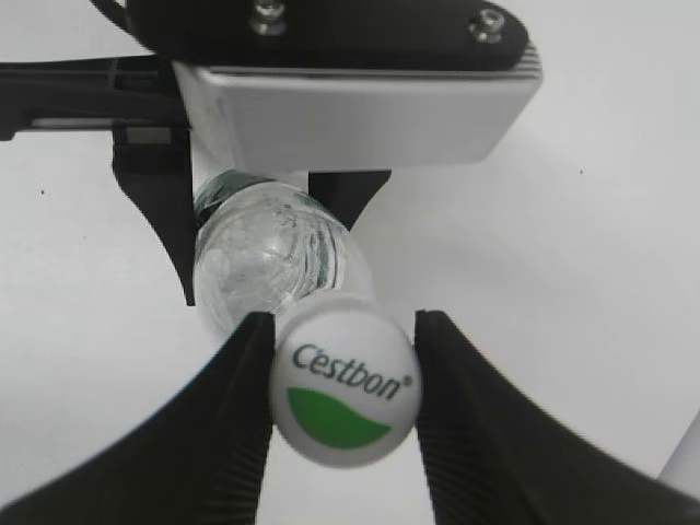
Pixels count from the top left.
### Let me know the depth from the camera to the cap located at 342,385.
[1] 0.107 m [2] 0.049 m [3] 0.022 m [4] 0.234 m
[1]

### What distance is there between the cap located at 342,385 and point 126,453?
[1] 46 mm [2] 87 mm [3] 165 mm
[1]

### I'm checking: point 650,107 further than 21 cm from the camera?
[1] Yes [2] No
[1]

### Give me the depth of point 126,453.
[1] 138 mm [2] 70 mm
[2]

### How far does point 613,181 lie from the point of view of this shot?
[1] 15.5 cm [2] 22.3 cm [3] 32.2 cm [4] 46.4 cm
[3]

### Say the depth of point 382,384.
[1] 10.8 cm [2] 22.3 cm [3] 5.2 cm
[1]

